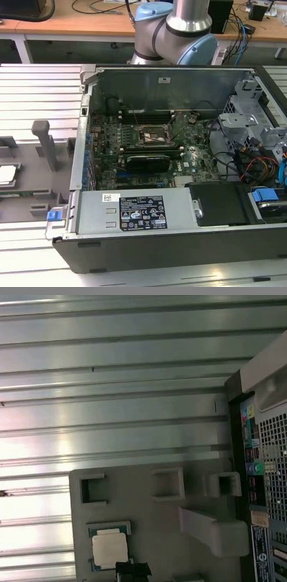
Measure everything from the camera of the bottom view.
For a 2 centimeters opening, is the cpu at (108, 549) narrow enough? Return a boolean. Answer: False
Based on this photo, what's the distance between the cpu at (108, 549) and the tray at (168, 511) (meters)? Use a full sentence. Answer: The distance from the cpu at (108, 549) to the tray at (168, 511) is 0.092 meters.
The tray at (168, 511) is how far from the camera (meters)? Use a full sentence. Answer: The tray at (168, 511) sits 0.366 meters from the camera.
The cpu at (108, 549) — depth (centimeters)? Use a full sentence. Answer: Seen from the camera, the cpu at (108, 549) lies at a depth of 34.8 centimeters.
